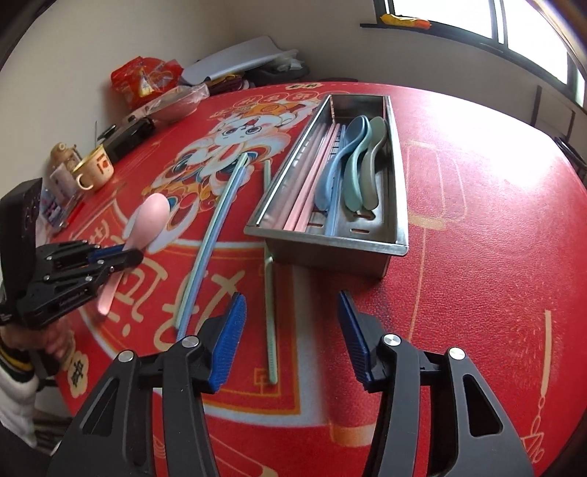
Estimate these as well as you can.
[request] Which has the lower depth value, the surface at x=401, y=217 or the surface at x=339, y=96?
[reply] surface at x=401, y=217
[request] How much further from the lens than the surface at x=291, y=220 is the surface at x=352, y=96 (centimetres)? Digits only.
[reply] 9.3
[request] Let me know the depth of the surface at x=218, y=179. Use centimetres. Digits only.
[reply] 26.1
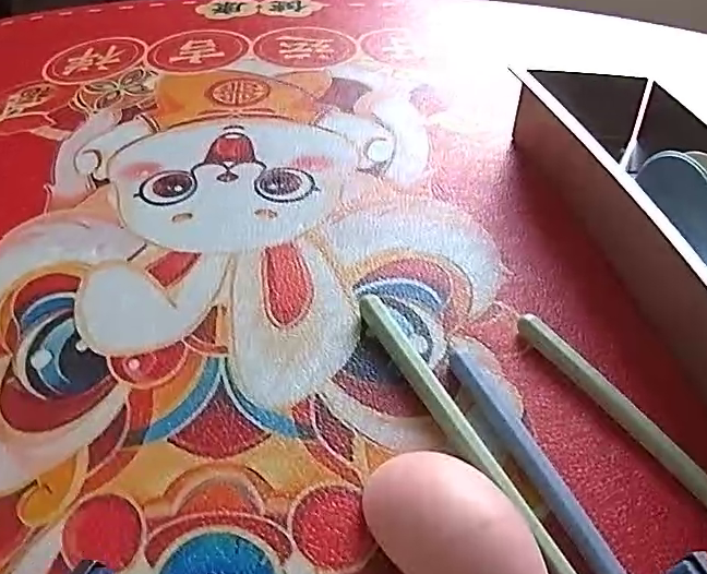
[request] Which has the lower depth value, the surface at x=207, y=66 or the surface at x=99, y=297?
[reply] surface at x=99, y=297
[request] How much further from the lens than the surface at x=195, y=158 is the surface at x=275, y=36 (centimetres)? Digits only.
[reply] 13.7
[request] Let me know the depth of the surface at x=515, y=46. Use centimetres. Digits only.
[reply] 47.2
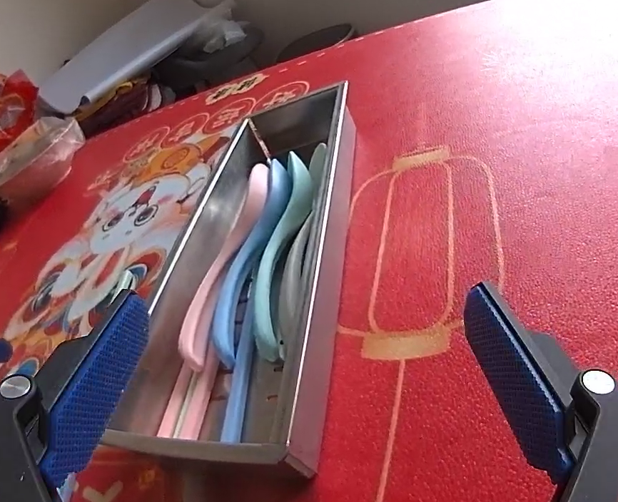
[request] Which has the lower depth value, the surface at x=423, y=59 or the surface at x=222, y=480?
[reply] surface at x=222, y=480
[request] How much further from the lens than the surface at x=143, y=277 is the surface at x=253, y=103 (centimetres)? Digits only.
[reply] 18.7
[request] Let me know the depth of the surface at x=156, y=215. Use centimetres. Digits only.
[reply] 38.7
